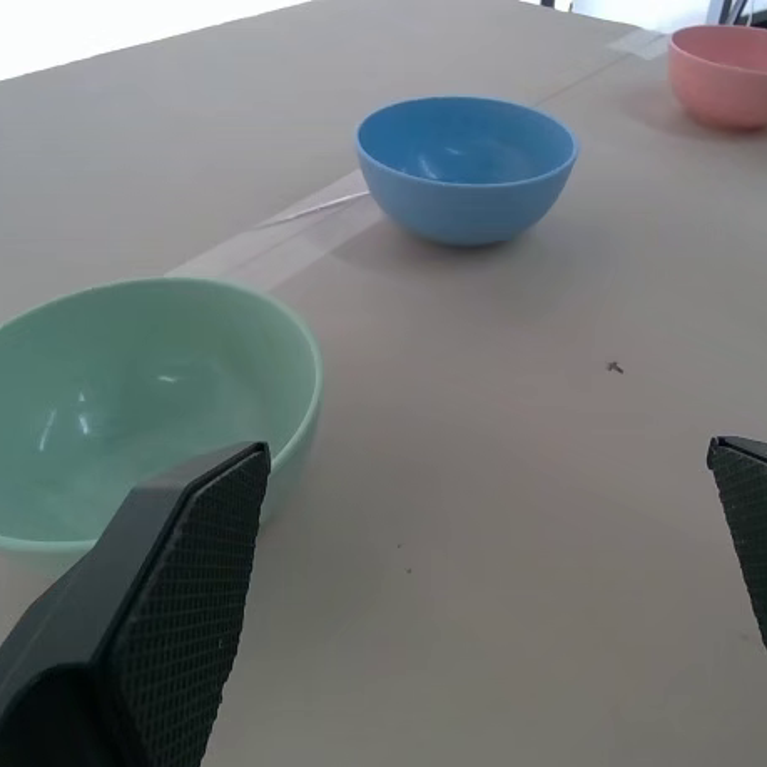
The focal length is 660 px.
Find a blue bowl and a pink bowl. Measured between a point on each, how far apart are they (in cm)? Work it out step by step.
Blue bowl: pixel (467, 171), depth ~ 44.3 cm
Pink bowl: pixel (737, 76), depth ~ 50.3 cm
Gap in the image plane ~ 23.4 cm
Depth gap = 50.3 - 44.3 = 6.0 cm
Straight-line distance = sqrt(gap in the image plane**2 + depth gap**2) = sqrt(23.4**2 + 6.0**2) = 24.2 cm
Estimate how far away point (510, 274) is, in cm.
38.2
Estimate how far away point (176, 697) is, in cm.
6.8
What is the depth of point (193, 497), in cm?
7.6
